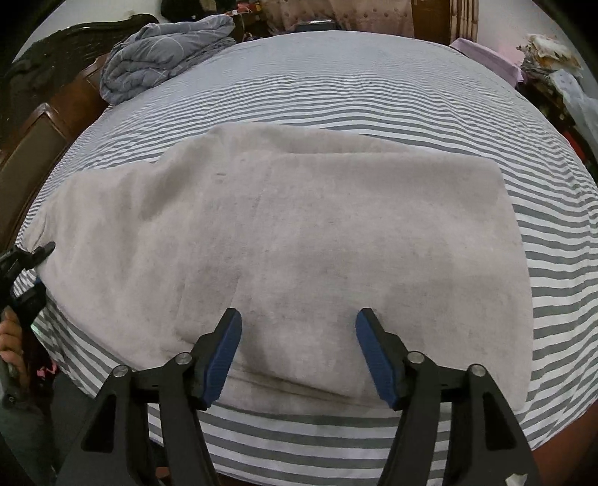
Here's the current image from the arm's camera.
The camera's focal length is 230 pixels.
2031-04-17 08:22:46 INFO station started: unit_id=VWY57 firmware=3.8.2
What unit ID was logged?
The logged unit ID was VWY57.
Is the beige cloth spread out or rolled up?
Spread out, with some wrinkles
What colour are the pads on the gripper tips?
The pads on the gripper tips are dark blue.
Please tell me the depth of the spot near (283,231) as seen from the camera. Use centimetres.
Approx. 15.4 cm.
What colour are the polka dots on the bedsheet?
No polka dots; it has stripes
